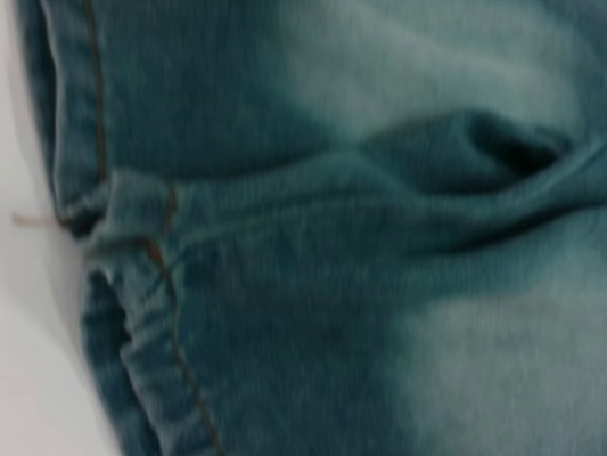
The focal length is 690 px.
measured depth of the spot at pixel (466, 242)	0.261 m
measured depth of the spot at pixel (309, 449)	0.214 m
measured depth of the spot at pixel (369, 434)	0.228 m
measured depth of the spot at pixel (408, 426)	0.237 m
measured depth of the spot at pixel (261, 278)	0.209 m
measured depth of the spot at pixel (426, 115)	0.276 m
